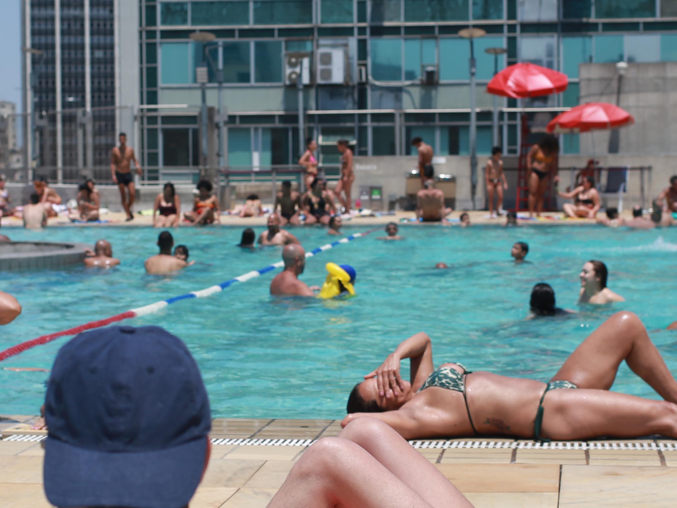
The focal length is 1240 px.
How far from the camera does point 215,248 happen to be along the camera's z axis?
2233cm

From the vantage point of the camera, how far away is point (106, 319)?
44.6 feet

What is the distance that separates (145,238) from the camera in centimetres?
2458

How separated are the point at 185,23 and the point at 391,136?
24.1 feet

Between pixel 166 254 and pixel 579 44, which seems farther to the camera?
pixel 579 44

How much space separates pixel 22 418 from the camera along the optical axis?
7803mm

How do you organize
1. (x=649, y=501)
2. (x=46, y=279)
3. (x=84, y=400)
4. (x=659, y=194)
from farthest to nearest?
1. (x=659, y=194)
2. (x=46, y=279)
3. (x=649, y=501)
4. (x=84, y=400)

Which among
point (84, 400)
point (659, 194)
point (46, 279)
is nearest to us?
point (84, 400)

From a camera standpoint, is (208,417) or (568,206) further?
(568,206)

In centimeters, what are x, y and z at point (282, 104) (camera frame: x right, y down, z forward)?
(-177, -466, 3871)

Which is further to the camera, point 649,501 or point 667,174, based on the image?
point 667,174

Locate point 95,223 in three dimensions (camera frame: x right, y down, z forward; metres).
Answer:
(-5.49, -0.68, 27.85)

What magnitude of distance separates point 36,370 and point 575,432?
18.6 ft

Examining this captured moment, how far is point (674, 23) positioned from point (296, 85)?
450 inches

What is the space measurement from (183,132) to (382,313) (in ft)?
84.8

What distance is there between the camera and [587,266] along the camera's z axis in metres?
11.6

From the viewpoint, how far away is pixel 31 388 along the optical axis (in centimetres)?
1003

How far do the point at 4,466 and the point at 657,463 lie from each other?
318 cm

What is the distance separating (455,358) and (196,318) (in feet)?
11.8

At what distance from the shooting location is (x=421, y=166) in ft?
93.4

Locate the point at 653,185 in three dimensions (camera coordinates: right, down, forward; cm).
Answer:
(737, -161, 2954)

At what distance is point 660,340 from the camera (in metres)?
12.1

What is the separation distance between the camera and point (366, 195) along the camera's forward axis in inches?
1255
